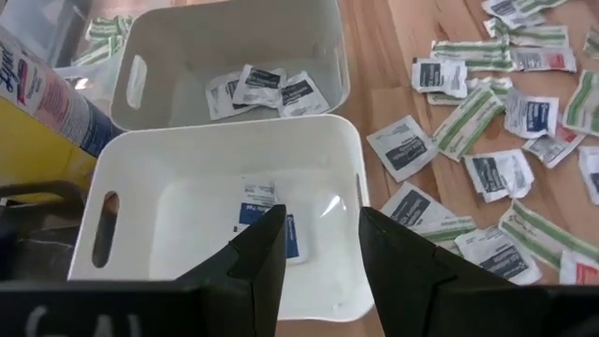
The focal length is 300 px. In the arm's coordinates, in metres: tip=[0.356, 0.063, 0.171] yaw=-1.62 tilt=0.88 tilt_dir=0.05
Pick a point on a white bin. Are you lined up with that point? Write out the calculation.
White bin: at (173, 169)
Spot straight below the gripper: (338, 291)
Gap right in the image ≈ -0.144 m
Gap up in the image ≈ 0.103 m
Image right, in the arm's axes = (cos(yaw), sin(yaw)) = (cos(-1.62), sin(-1.62)) = (-0.049, -0.999)
Image up, in the arm's axes = (-sin(yaw), cos(yaw)) = (0.999, -0.049)
Move = gap right × image right + gap up × image up = -0.144 × (-0.049, -0.999) + 0.103 × (0.999, -0.049) = (0.110, 0.139) m
Goal = tip + move = (0.356, 0.063) + (0.110, 0.139) = (0.466, 0.202) m
Distance to move = √(0.110² + 0.139²) = 0.177 m
Lined up (within 0.02 m)? 0.177 ≥ 0.02, so no
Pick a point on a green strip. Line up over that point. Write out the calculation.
Green strip: at (469, 113)
Spot straight below the gripper: (338, 291)
Gap right in the image ≈ 0.142 m
Gap up in the image ≈ 0.161 m
Image right, in the arm's axes = (cos(yaw), sin(yaw)) = (cos(-1.62), sin(-1.62)) = (-0.049, -0.999)
Image up, in the arm's axes = (-sin(yaw), cos(yaw)) = (0.999, -0.049)
Move = gap right × image right + gap up × image up = 0.142 × (-0.049, -0.999) + 0.161 × (0.999, -0.049) = (0.154, -0.150) m
Goal = tip + move = (0.356, 0.063) + (0.154, -0.150) = (0.510, -0.087) m
Distance to move = √(0.154² + (-0.150)²) = 0.215 m
Lined up before the move (within 0.02 m)? 0.215 ≥ 0.02, so no
